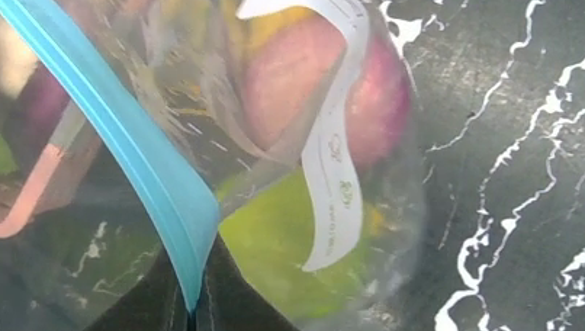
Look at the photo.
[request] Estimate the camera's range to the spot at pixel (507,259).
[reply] about 370 mm
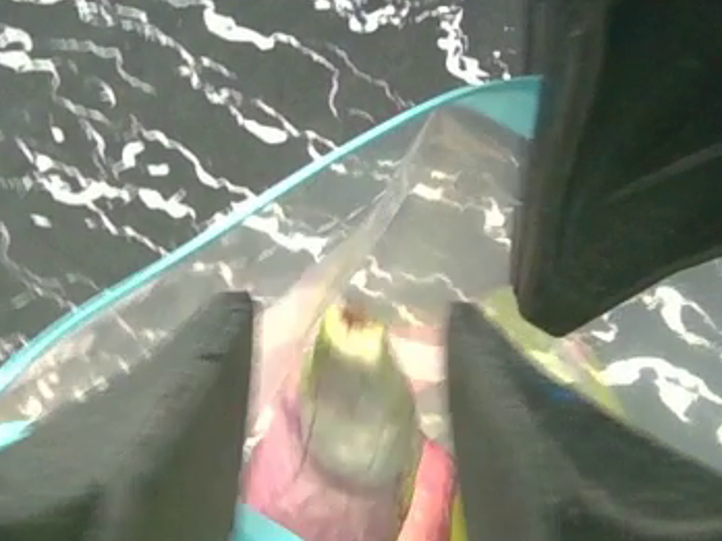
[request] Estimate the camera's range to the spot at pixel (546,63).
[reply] about 138 mm
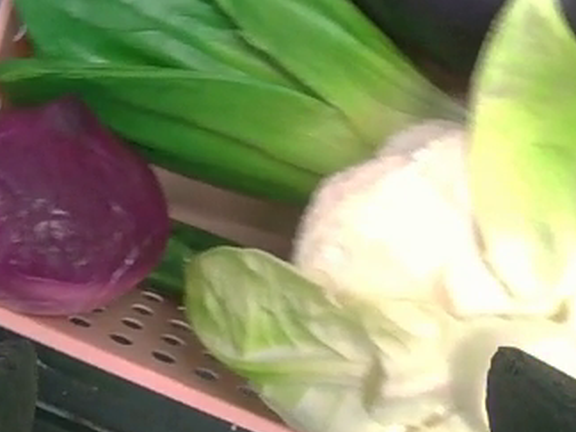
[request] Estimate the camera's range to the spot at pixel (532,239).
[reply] about 180 mm
